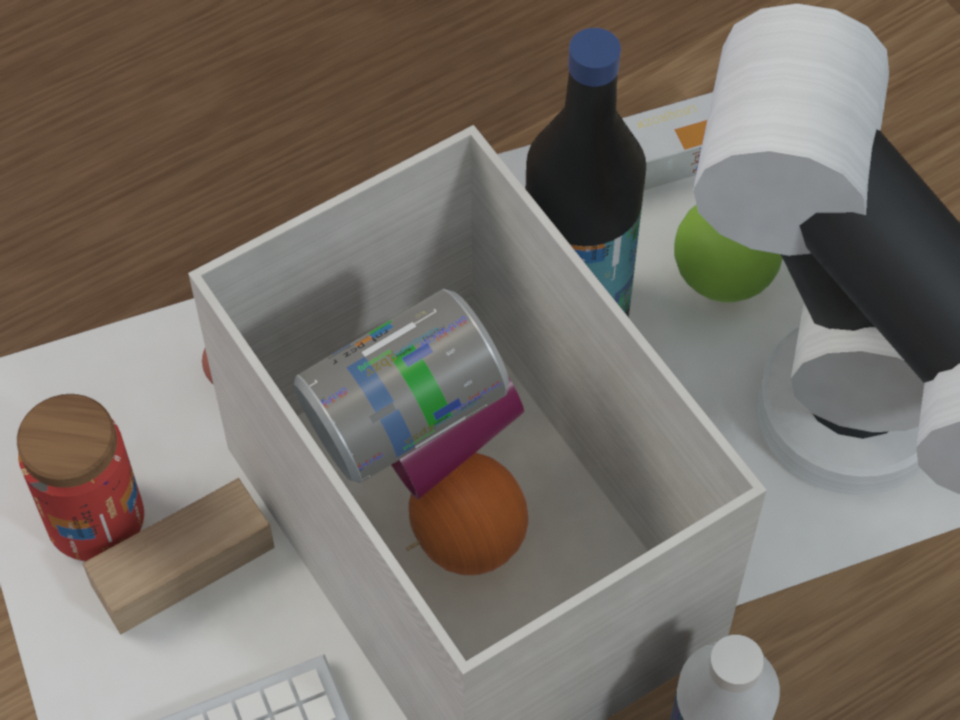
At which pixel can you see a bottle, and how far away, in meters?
(727, 683), 1.168 meters

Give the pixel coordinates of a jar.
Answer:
(79,475)

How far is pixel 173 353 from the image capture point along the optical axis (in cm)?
144.3

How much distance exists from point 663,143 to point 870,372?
0.298 metres

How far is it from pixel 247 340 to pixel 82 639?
0.225m

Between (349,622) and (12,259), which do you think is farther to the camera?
(12,259)

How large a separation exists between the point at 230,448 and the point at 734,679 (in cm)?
40.6

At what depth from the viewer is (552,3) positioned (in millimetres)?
2439

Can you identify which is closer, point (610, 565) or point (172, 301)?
point (610, 565)

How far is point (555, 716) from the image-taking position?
1239 mm

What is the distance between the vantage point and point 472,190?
4.318 feet

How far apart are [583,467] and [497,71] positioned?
107.5 centimetres

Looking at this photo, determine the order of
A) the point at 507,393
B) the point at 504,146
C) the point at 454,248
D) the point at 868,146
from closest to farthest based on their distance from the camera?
1. the point at 868,146
2. the point at 507,393
3. the point at 454,248
4. the point at 504,146

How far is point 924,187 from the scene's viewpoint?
45.17 inches

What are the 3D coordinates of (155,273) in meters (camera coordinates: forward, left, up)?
(2.246, 0.354, 0.094)

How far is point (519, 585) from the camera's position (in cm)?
135.0

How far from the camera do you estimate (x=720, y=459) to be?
1166 millimetres

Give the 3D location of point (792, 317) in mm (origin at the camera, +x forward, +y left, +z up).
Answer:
(1458, -221, 30)

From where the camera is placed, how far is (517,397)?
4.208ft
